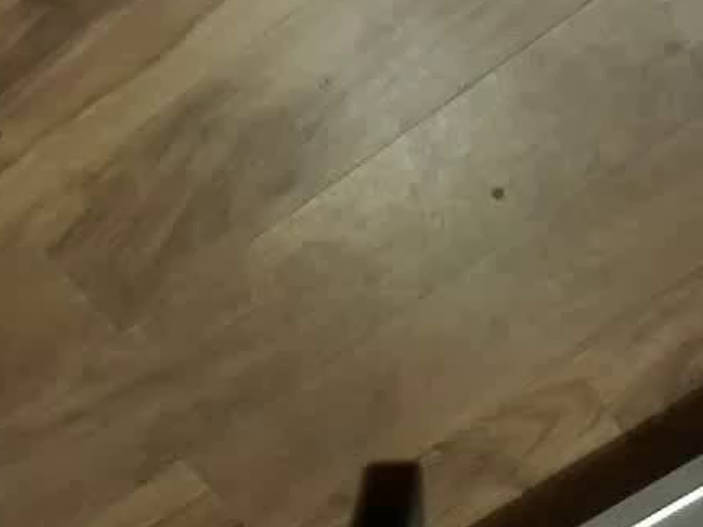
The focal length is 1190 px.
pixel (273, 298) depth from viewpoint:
1.26 metres
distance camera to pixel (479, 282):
1.23 metres
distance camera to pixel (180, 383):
1.31 metres
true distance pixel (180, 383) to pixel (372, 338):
0.21 metres
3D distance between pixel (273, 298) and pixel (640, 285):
0.38 metres
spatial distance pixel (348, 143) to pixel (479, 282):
0.19 metres
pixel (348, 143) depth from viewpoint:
1.20 metres
